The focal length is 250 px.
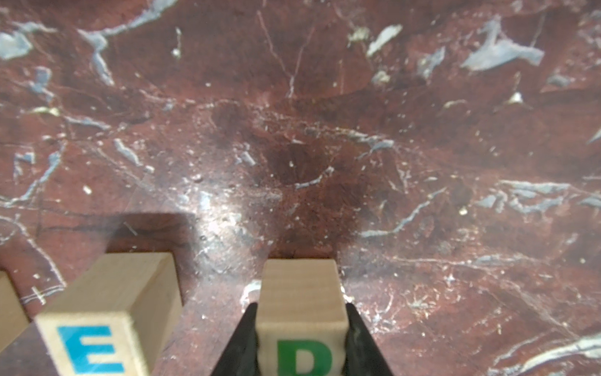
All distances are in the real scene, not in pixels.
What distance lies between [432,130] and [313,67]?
47 mm

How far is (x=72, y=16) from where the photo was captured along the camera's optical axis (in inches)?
2.88

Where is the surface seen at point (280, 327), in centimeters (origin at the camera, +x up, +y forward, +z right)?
(-4.0, 7.8, -0.6)

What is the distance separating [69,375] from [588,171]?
201 mm

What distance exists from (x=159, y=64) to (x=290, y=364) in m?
0.100

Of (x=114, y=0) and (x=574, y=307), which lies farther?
(x=574, y=307)

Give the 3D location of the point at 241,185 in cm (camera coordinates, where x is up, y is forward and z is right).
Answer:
(0.1, 9.4, -2.3)

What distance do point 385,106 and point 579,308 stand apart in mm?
134

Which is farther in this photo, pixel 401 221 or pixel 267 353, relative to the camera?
pixel 401 221

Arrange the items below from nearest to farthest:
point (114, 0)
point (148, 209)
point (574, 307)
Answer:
point (114, 0), point (148, 209), point (574, 307)

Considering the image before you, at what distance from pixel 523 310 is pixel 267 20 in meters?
0.161

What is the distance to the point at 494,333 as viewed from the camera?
125 mm

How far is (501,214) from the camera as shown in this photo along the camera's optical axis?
10.1cm

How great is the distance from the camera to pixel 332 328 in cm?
7.9

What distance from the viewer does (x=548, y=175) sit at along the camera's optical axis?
95 millimetres

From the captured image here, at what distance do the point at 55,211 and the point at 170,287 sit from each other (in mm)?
52

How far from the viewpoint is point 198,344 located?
124 mm

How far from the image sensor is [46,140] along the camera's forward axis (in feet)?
0.285

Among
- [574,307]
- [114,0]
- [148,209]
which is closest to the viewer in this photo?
[114,0]

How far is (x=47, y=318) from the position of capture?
0.255 ft

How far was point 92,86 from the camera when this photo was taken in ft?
0.264

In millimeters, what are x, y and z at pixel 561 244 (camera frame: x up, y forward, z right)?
(-22, 106, 111)

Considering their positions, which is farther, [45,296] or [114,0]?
[45,296]
